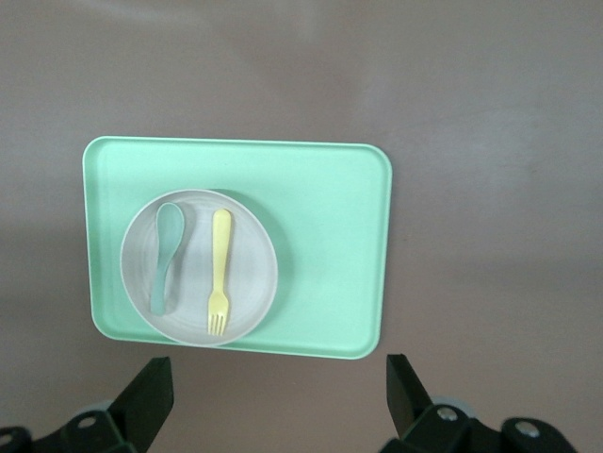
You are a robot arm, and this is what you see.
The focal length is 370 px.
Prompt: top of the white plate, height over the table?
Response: roughly 0.9 inches

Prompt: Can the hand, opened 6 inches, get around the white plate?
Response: no

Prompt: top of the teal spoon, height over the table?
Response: roughly 0.9 inches

